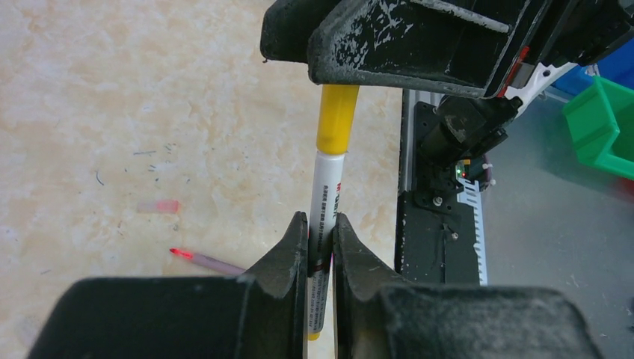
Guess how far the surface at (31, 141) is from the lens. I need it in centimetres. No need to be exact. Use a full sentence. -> Seen from the camera, the surface at (31, 141) lies at a depth of 35 centimetres.
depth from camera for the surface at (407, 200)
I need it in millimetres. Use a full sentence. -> Along the camera's viewing axis, the surface at (407, 200) is 457 millimetres out.
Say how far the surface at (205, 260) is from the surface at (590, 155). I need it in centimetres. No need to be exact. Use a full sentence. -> The surface at (205, 260) and the surface at (590, 155) are 66 centimetres apart.
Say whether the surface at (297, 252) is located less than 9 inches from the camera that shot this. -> yes
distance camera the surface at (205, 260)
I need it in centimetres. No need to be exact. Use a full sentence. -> The camera sees the surface at (205, 260) at a depth of 35 centimetres.
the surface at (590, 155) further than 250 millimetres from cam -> yes
